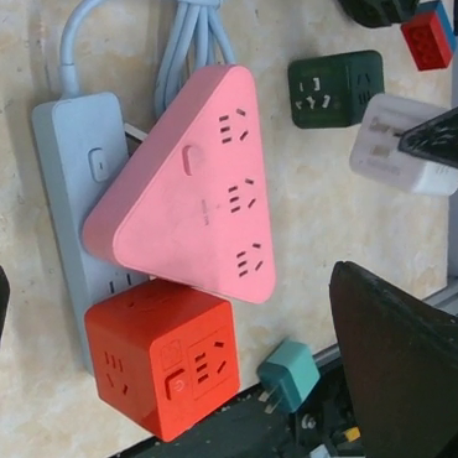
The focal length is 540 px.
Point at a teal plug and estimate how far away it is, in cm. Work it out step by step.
Pixel: (289, 373)
Opposite edges: (264, 401), (311, 354)
Size in the image = sqrt((311 - 264)^2 + (401 - 354)^2) = 66 px
Physical size: about 5.5 cm
Depth = focal length * physical size / size in the image = 540 * 5.5 / 66 = 45.0 cm
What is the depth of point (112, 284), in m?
0.309
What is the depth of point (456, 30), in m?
0.685
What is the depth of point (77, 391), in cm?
33.3
